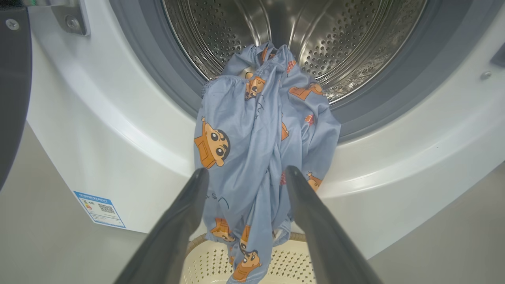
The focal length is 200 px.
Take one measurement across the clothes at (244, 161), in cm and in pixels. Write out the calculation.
Physical size ≈ 16.3 cm
Edge pixels: (193, 149), (322, 179)
Size in pixels = √((322 − 193)² + (179 − 149)²) = 132 px
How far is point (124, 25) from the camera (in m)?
0.182
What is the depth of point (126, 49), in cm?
19.7
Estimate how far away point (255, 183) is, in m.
0.219
